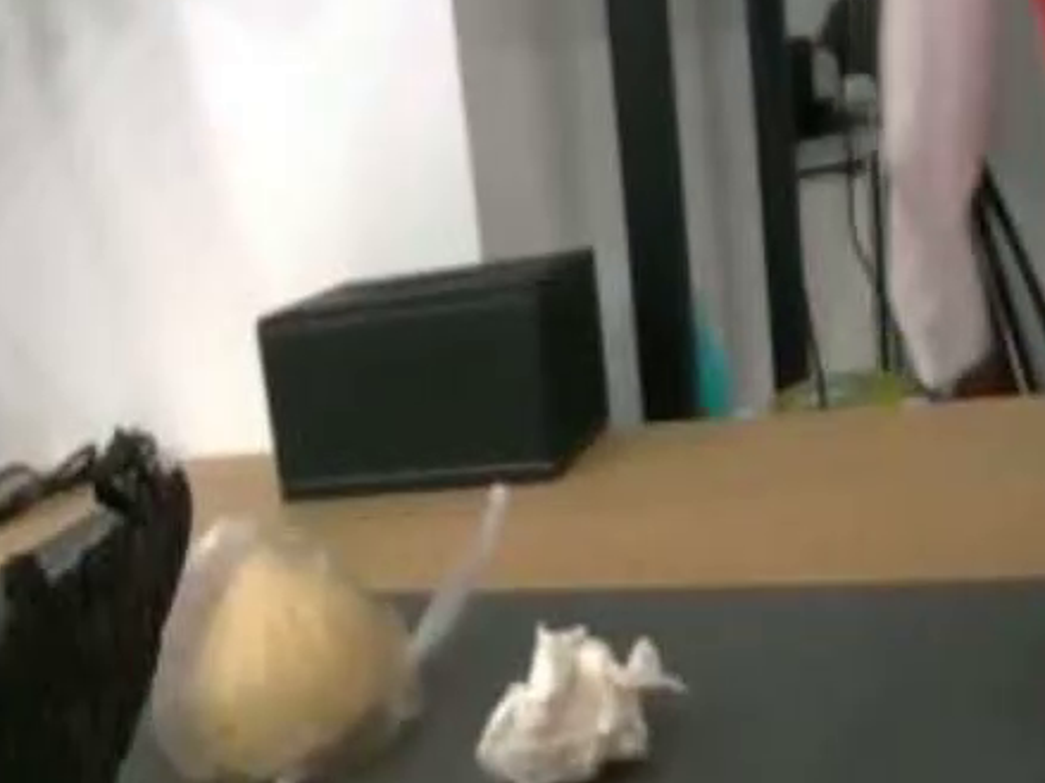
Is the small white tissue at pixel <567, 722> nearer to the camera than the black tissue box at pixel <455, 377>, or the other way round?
the small white tissue
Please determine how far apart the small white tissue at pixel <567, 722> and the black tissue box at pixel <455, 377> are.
35.3 cm
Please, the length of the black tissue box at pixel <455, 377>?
22.0 cm
